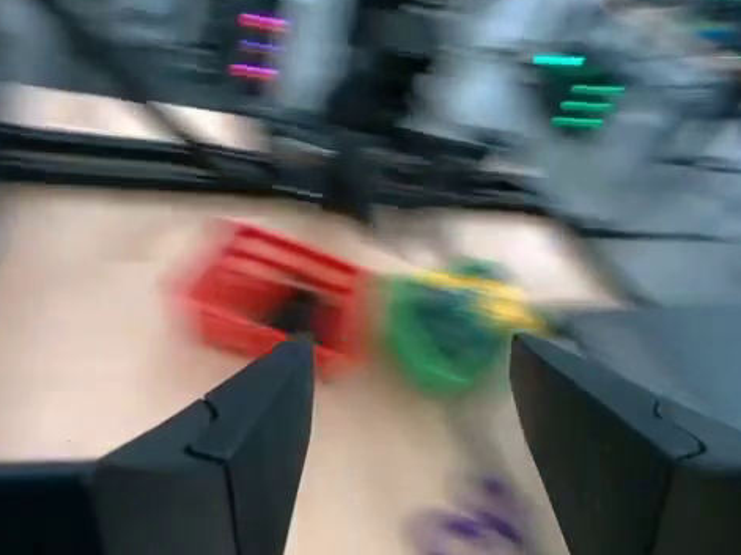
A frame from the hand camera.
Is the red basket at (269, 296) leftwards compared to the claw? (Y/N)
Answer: Y
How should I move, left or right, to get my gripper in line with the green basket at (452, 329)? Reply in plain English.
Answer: Confirmed: right.
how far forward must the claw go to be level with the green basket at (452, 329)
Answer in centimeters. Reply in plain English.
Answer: Roughly 31 centimetres.
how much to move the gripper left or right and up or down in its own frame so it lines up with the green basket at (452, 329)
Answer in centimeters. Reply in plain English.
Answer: It's 6 centimetres right and 15 centimetres down.
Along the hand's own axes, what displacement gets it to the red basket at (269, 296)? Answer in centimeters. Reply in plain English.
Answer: It's 11 centimetres left, 14 centimetres down and 35 centimetres forward.
